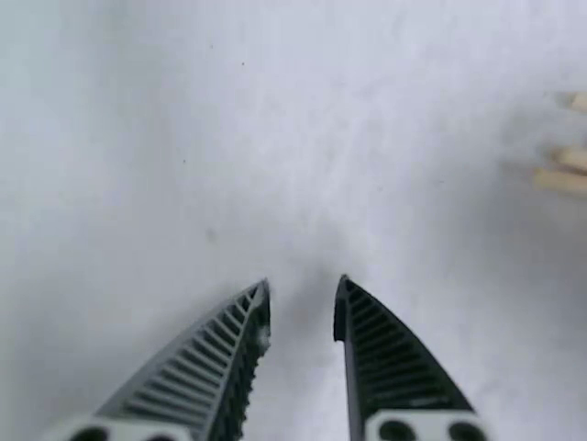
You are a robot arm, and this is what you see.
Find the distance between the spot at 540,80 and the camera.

Roughly 14.0 cm.

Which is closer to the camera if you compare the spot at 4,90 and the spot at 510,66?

The spot at 510,66 is the nearer one.

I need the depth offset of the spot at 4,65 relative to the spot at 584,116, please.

Roughly 4.8 cm farther from the camera.

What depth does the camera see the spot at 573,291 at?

Looks like 13.8 cm.

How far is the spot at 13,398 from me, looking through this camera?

The depth is 18.1 cm.

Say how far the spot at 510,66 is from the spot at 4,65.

approx 20.9 cm

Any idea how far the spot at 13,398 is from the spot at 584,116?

Around 25.0 cm.

